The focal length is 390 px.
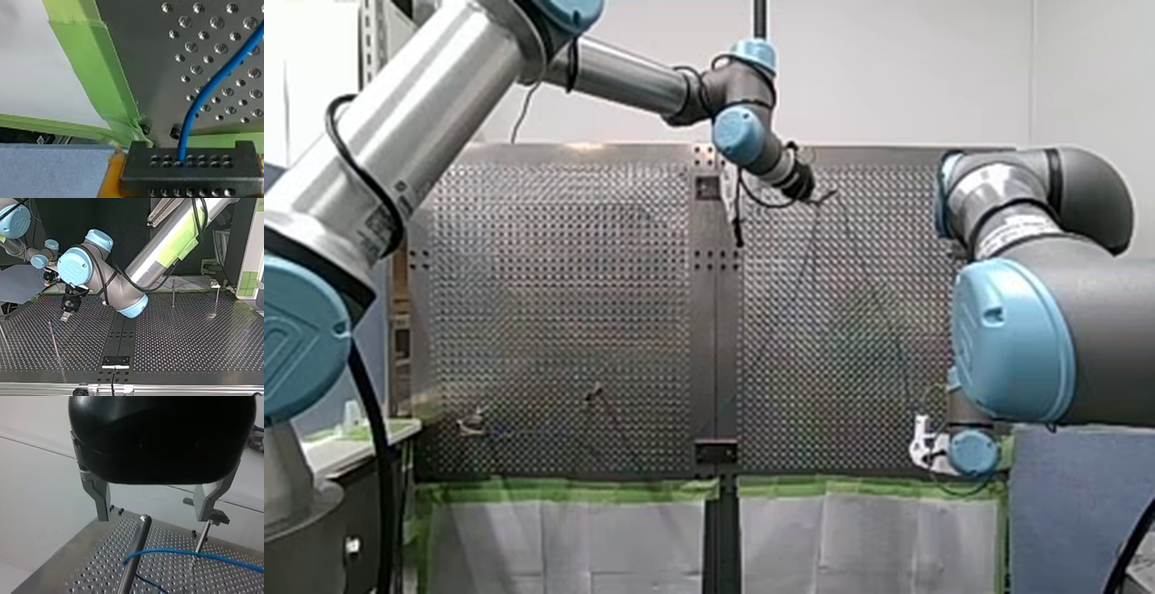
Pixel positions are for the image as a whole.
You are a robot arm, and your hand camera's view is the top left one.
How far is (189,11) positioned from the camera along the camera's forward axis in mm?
241

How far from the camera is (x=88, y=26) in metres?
0.284

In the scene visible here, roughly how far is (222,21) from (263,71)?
4.7cm

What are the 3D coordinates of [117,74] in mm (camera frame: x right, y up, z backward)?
(-11, 19, -312)

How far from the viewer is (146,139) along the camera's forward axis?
36.5 centimetres

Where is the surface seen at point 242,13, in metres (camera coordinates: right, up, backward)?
(0.064, 0.050, -0.227)

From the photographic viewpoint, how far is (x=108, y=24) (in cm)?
27.5

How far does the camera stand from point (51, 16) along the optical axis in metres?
0.290

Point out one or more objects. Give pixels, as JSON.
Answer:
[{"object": "blue cable", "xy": [230, 67]}]

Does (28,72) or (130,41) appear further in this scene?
(28,72)

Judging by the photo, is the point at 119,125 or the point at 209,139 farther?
the point at 119,125

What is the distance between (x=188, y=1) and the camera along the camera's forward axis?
235mm

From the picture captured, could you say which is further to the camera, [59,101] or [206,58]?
[59,101]

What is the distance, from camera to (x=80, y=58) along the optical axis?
314 mm

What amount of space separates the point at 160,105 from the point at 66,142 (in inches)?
6.17

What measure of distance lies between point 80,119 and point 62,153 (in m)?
0.055

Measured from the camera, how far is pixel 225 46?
0.822 ft

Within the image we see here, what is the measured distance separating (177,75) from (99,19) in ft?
0.221
